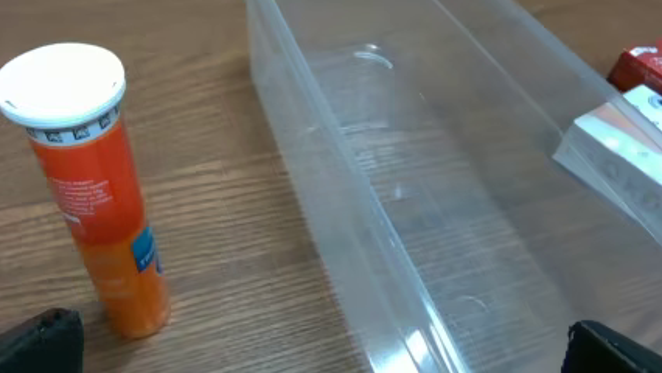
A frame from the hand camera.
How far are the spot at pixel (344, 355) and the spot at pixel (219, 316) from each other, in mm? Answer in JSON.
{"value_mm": 61}
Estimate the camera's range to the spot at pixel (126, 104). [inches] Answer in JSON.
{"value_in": 13.0}
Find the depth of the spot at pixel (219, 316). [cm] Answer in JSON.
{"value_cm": 24.0}
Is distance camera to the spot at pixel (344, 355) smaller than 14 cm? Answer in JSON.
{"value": false}
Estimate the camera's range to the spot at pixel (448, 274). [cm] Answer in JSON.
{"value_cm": 26.7}
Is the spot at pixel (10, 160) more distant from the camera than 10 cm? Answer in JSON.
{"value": true}
